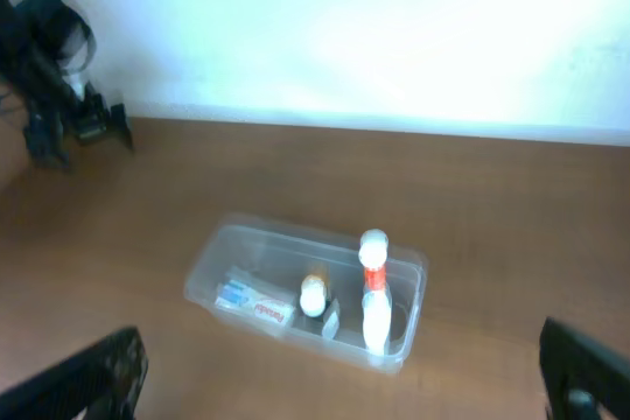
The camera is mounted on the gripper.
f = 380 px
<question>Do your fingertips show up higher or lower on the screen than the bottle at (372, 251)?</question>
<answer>Lower.</answer>
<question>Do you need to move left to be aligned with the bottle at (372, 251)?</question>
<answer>No.</answer>
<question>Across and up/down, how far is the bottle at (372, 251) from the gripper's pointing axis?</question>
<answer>Right by 5.4 cm, then down by 17.1 cm.</answer>
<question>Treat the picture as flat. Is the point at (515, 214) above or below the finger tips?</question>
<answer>Above.</answer>
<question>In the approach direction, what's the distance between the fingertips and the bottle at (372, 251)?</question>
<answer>Roughly 33.3 cm.</answer>
